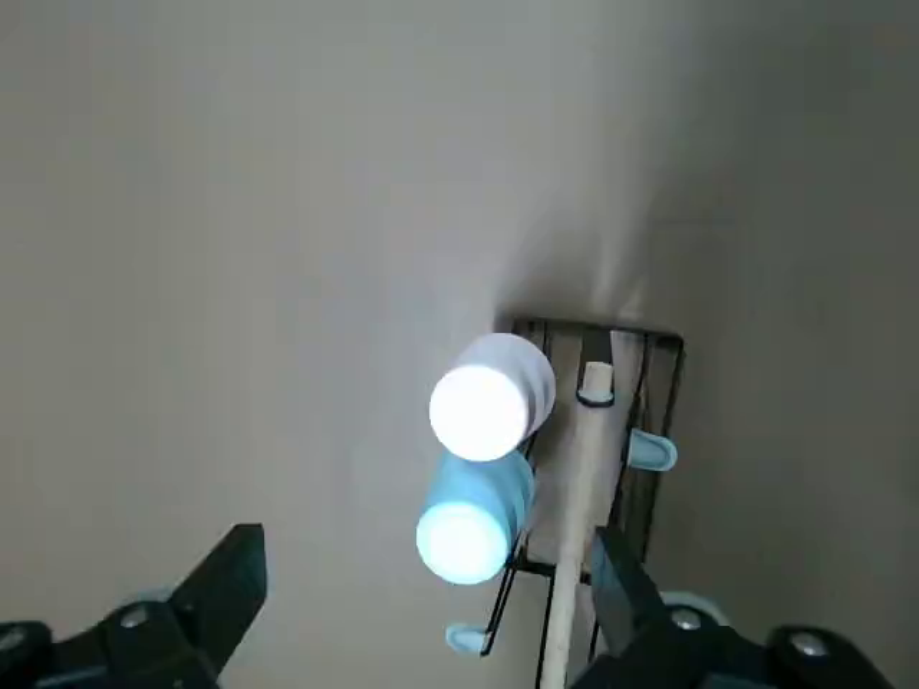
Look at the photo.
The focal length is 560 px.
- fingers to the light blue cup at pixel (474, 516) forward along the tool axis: 16.3 cm
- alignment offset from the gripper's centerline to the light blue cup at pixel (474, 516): Right by 1.3 cm, down by 6.6 cm
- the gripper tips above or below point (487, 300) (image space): Below
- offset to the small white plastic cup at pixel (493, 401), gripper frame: Right by 2.3 cm, up by 0.4 cm, forward by 15.5 cm
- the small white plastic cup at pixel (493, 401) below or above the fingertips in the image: Above
